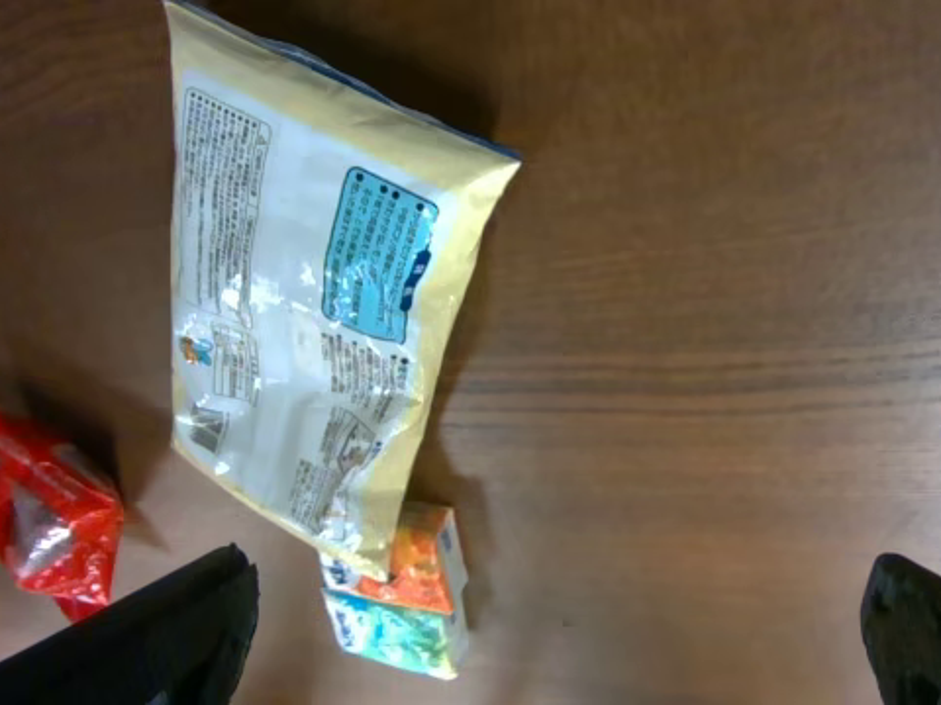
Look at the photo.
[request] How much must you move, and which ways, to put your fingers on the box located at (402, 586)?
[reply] 7.8 centimetres left / 16.9 centimetres down / 16.8 centimetres forward
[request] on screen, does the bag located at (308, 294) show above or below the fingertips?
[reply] above
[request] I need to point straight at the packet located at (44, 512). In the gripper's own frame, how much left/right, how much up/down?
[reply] 28.9 centimetres left / 15.8 centimetres down
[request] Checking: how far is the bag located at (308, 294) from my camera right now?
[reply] 23.3 centimetres
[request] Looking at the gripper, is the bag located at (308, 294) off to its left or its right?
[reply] left
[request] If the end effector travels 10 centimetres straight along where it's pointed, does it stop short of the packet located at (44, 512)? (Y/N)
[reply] Y
